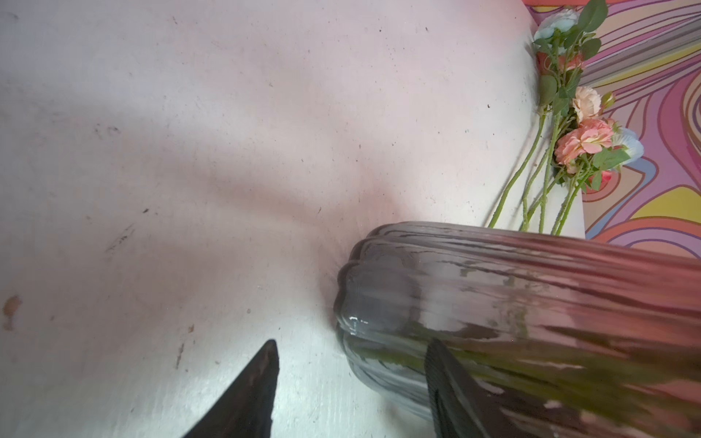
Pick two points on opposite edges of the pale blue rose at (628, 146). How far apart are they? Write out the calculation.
Actual size: about 6.5 cm
Edges: (621, 127), (634, 160)
Apparent size = sqrt((634 - 621)^2 + (160 - 127)^2) = 35 px
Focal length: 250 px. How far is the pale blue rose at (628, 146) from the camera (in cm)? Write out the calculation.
Depth = focal length * actual size / apparent size = 250 * 6.5 / 35 = 46.4 cm
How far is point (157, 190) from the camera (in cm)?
11.2
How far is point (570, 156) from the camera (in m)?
0.423
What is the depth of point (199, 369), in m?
0.116
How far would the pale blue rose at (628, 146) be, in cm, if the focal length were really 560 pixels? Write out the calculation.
Depth = focal length * actual size / apparent size = 560 * 6.5 / 35 = 104.0 cm
